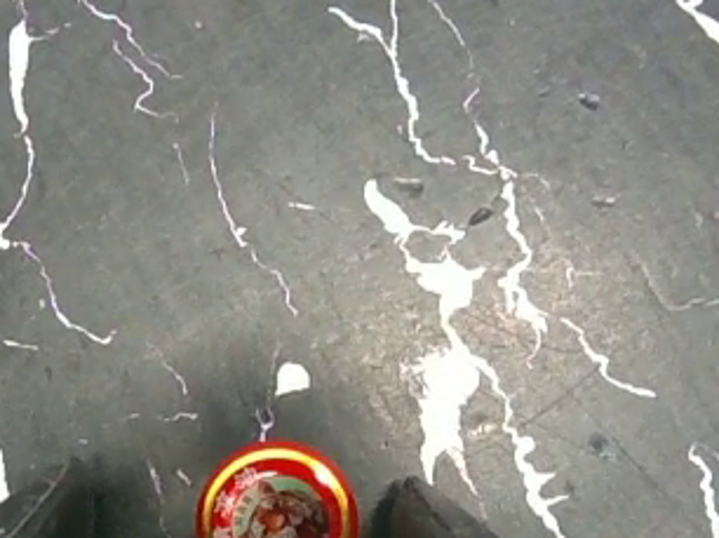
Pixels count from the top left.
> Please estimate how far the surface at [525, 473] lies from the surface at [111, 24].
a. 756 millimetres
b. 105 millimetres
c. 203 millimetres
d. 392 millimetres
b
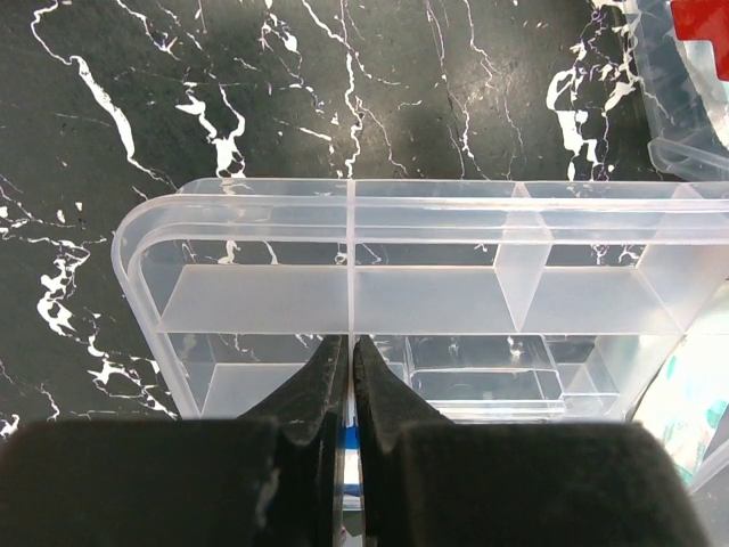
> Please estimate how far the surface at [161, 146] lies from the surface at [84, 291].
a. 102 millimetres
b. 72 millimetres
c. 200 millimetres
d. 142 millimetres
a
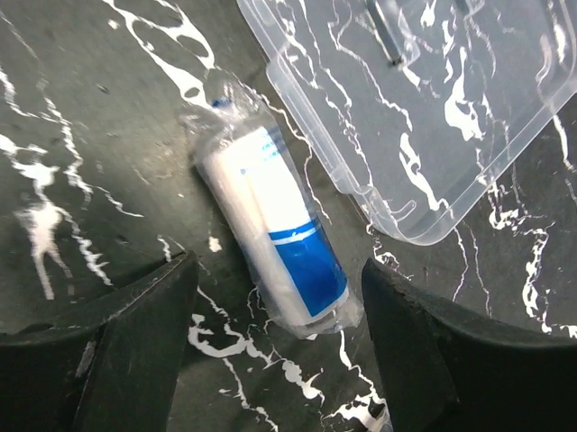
> Please estimate how far the surface at [529, 365] lies from the surface at [363, 234].
a. 34 millimetres
b. 90 millimetres
c. 56 millimetres
d. 145 millimetres
d
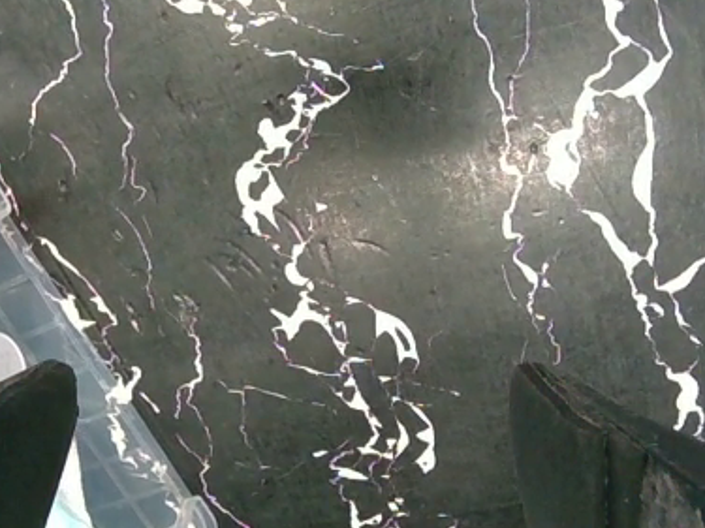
> Please estimate how far the surface at [264, 423] lies from the surface at [286, 106].
a. 198 millimetres
b. 132 millimetres
c. 297 millimetres
b
